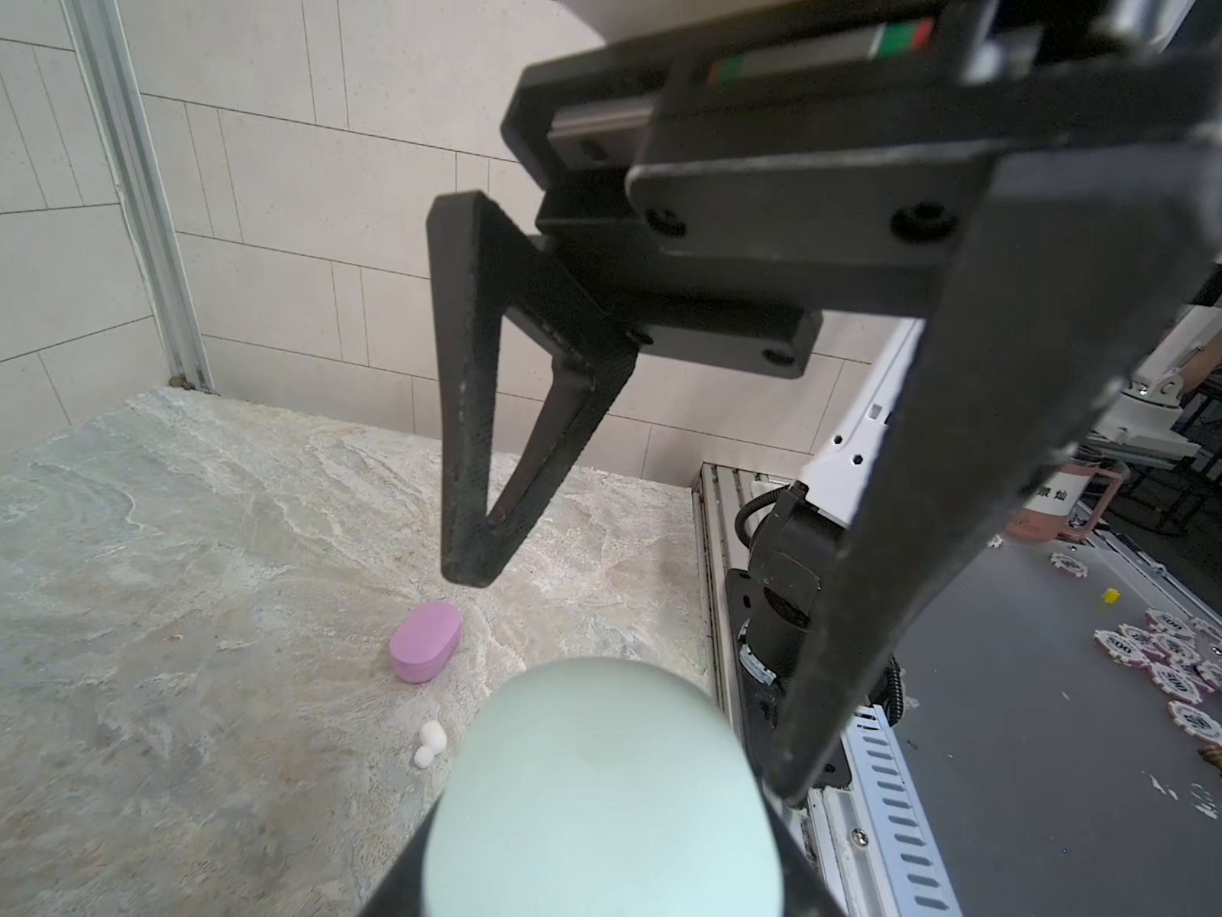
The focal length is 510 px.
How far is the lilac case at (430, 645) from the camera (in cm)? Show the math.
Physical size ≈ 4.6 cm
Opposite edges: (402, 623), (449, 659)
Apparent size = √((449 − 402)² + (659 − 623)²) = 59 px
Distance from the camera = focal length × physical size / apparent size = 510 × 4.6 / 59 = 39.8 cm
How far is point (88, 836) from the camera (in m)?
0.265
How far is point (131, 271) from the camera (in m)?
0.629
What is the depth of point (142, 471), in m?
0.525
